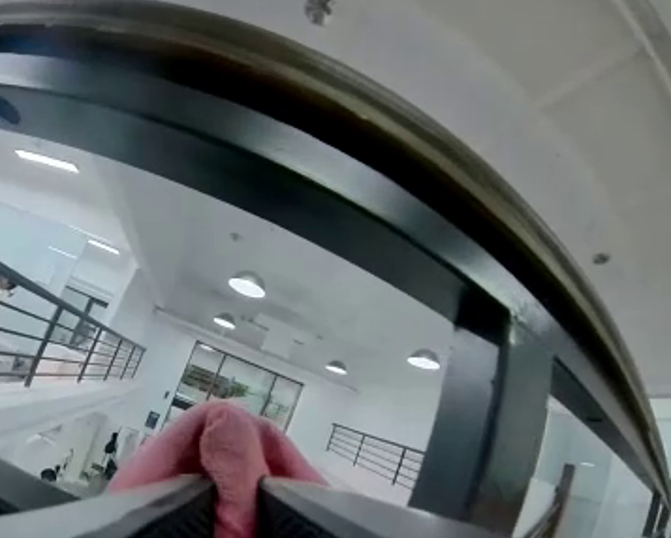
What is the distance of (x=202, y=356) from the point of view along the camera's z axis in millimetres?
6199

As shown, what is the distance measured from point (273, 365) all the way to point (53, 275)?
549.5 centimetres

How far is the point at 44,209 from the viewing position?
3.20 metres

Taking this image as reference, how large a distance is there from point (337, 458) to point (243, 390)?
115.25 inches

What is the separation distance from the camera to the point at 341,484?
5229mm

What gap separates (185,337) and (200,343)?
0.43 meters

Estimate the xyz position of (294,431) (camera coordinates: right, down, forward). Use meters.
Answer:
(-0.885, 4.211, 6.591)

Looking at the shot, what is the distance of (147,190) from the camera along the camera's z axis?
241.7 cm

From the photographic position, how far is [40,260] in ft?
9.48

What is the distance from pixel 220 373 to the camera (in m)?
6.33

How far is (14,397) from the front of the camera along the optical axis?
983mm

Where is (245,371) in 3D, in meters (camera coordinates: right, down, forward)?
(-2.238, 2.616, 6.682)

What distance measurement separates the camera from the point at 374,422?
6037mm

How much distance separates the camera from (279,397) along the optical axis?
6927 mm

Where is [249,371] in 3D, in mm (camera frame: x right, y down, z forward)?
(-2150, 2627, 6734)
